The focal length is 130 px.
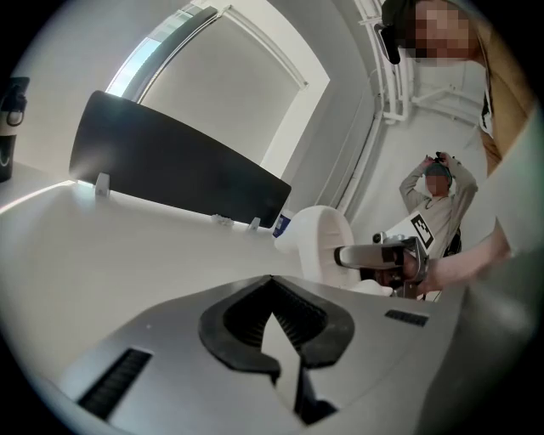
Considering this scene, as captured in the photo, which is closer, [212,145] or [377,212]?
[212,145]

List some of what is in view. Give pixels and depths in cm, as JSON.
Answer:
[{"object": "black panel", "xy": [170, 166], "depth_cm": 28.6}]

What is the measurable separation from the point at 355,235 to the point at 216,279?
1.990m

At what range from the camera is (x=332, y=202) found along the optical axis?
1.327 meters

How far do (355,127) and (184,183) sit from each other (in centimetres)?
156.7

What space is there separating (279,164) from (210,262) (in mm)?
596

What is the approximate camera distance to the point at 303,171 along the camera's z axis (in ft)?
2.615

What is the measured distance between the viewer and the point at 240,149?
0.644 meters

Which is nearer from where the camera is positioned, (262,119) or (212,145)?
(212,145)

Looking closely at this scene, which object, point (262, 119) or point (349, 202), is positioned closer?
point (262, 119)

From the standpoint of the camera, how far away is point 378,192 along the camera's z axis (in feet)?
5.104

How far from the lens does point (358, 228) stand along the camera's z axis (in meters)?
1.674

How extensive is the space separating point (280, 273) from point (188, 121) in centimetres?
70.6

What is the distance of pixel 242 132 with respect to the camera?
605mm

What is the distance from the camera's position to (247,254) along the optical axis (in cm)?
37.2

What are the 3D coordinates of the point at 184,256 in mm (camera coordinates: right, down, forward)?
(-184, 85, 236)

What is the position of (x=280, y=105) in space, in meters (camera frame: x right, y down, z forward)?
(0.059, -0.699, 0.656)

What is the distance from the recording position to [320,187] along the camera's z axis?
101.2cm
